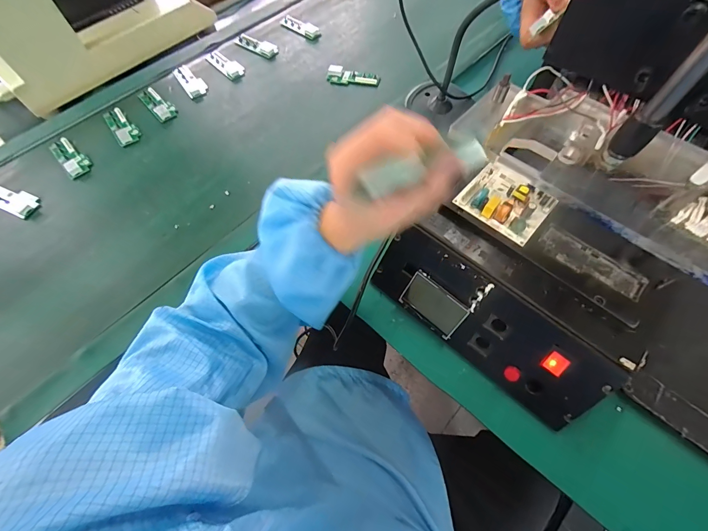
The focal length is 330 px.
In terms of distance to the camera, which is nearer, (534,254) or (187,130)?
(534,254)

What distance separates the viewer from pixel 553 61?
29.8 cm

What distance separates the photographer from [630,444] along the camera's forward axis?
0.34 m

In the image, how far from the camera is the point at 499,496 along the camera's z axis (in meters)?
0.56

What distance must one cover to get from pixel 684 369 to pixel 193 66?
0.92 meters

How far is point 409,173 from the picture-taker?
207 mm

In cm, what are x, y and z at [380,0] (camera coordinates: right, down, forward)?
(6.4, -63.5, 79.6)

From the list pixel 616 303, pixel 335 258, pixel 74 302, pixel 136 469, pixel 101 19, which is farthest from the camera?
pixel 101 19

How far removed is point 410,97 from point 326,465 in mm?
581

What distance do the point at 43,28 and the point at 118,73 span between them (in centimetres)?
17.4

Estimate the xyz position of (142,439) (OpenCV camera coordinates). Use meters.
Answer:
(-0.127, 0.105, 0.201)

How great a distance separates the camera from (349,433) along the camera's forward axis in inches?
19.71

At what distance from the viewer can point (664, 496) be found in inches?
12.86

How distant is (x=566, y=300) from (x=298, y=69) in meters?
0.62

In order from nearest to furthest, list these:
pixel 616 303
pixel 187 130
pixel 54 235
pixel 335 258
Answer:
pixel 335 258
pixel 616 303
pixel 54 235
pixel 187 130

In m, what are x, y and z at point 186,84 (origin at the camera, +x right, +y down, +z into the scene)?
(-0.320, -0.345, 0.634)

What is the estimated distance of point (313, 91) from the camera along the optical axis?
0.62 meters

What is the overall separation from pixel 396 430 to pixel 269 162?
0.48 m

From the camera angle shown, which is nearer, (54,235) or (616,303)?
(616,303)

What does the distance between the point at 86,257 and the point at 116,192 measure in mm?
109

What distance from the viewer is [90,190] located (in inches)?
20.53

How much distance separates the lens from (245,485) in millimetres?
223

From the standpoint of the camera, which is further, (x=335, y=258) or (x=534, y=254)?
(x=534, y=254)
